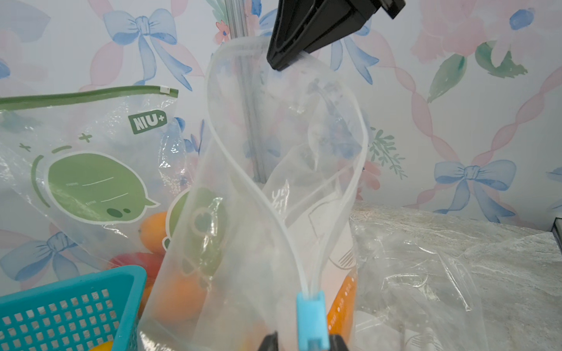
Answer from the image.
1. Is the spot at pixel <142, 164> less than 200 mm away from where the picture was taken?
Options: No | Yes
No
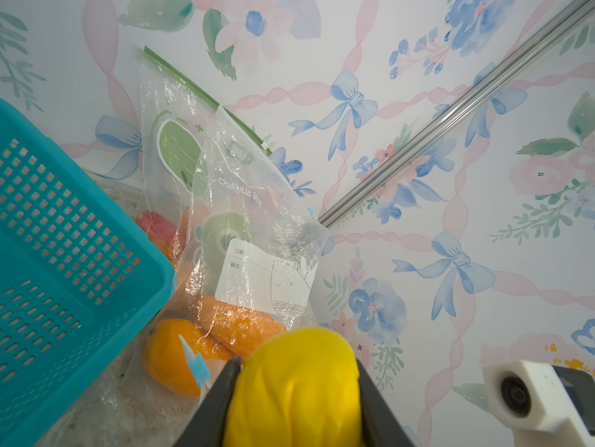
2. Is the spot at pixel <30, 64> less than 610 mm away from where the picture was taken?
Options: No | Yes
Yes
